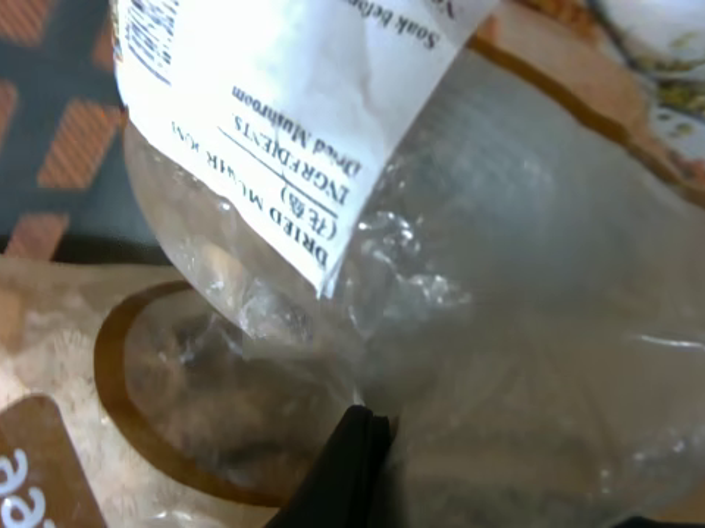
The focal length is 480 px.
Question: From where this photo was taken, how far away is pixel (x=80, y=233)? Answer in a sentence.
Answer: The z-distance from the camera to pixel (x=80, y=233) is 5.4 inches.

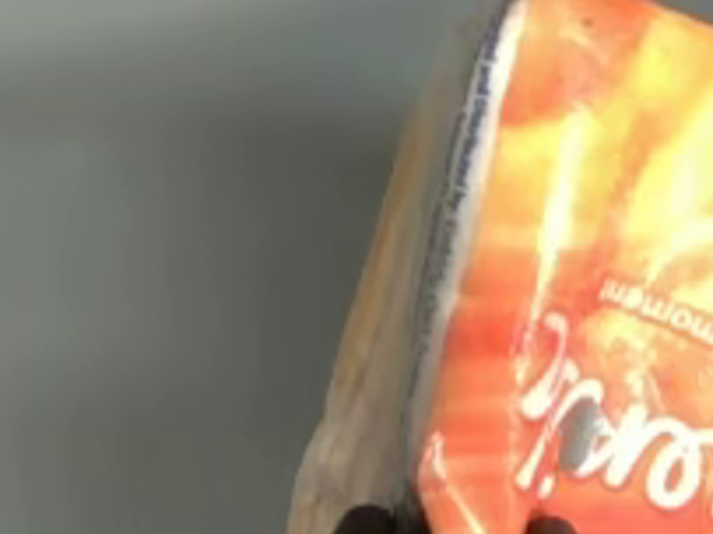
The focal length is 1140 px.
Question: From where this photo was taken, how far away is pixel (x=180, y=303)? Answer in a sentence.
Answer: The z-distance from the camera to pixel (x=180, y=303) is 8.5 inches.

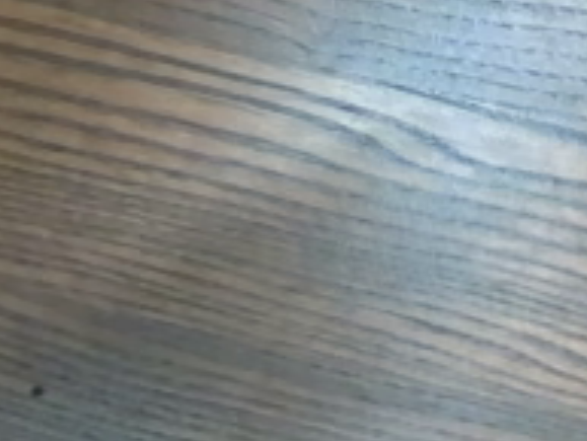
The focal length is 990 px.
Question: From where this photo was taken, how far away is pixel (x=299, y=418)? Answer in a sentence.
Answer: The z-distance from the camera to pixel (x=299, y=418) is 10.3 inches.

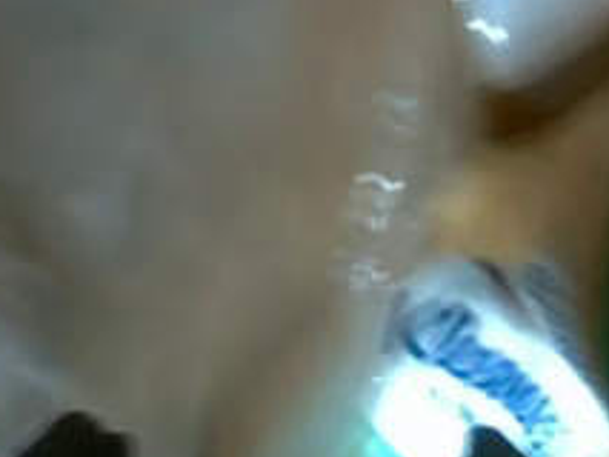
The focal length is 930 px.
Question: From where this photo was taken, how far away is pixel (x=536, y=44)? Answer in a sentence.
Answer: The z-distance from the camera to pixel (x=536, y=44) is 4.2 inches.

